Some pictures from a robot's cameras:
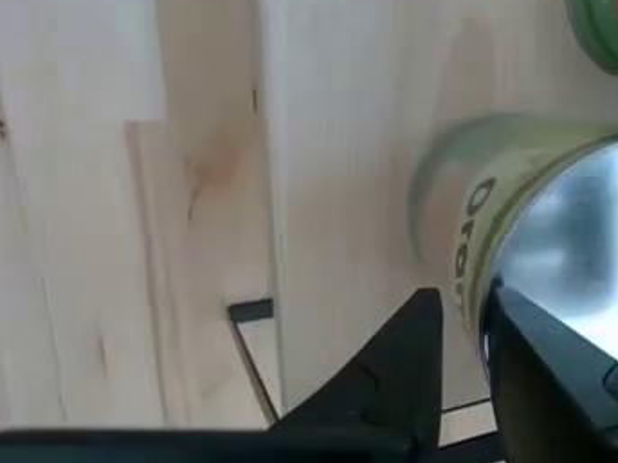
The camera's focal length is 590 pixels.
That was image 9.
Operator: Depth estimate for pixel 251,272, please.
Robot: 33.4 cm.
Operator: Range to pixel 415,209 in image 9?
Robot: 19.1 cm.
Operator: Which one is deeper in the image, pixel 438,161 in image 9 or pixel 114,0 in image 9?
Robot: Pixel 114,0 in image 9.
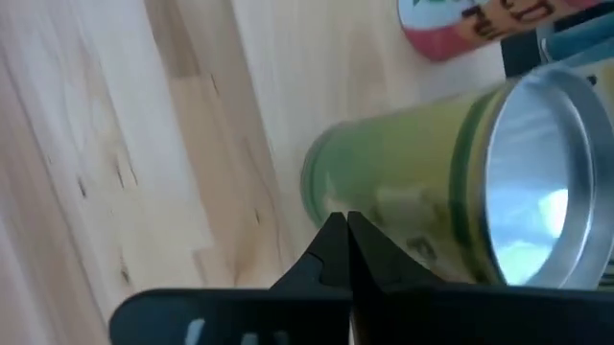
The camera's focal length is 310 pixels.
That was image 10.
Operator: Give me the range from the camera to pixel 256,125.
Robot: 29.4 cm.
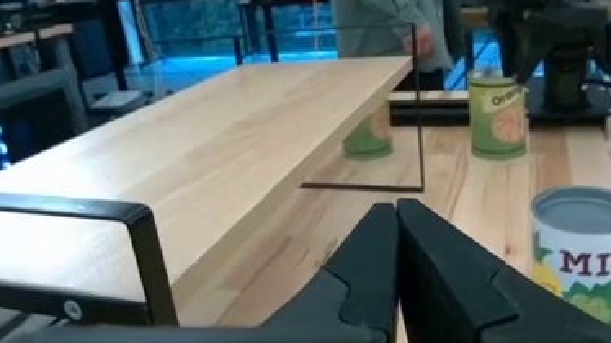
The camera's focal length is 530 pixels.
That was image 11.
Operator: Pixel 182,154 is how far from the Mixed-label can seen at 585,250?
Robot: 24.4 cm.
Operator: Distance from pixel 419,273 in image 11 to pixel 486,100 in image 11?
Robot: 55.9 cm.
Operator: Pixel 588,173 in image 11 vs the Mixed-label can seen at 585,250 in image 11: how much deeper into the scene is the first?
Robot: 24.9 cm.
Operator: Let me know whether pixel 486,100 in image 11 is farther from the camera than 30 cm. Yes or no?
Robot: Yes.
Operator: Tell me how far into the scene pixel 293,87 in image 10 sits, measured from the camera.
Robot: 15.0 cm.
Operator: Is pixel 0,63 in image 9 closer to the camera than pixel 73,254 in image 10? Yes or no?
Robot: No.
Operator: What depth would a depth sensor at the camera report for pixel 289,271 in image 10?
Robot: 6.5 cm.
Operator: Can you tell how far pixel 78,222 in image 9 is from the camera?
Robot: 30.8 cm.
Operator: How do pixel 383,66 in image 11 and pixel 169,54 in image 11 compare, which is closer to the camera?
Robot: Pixel 383,66 in image 11.
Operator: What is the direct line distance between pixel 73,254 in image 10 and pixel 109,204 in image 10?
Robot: 4.3 cm.
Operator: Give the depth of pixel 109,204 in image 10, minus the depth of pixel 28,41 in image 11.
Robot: -304.4 cm.
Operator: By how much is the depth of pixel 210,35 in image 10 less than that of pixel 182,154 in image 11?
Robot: 4.6 cm.
